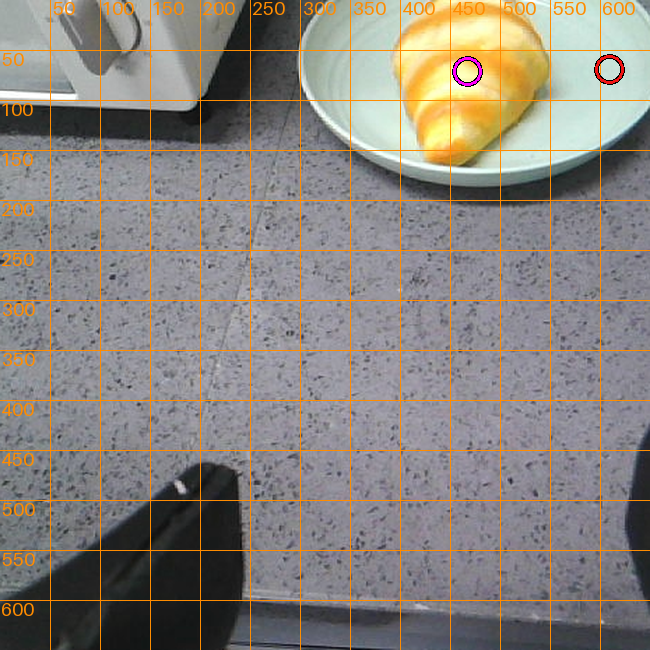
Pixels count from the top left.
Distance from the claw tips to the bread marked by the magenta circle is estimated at 27.3 centimeters.
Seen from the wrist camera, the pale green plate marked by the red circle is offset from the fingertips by 10.3 centimeters to the right.
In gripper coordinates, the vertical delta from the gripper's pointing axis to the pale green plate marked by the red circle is 6.6 centimeters up.
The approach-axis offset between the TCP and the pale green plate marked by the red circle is 31.8 centimeters.
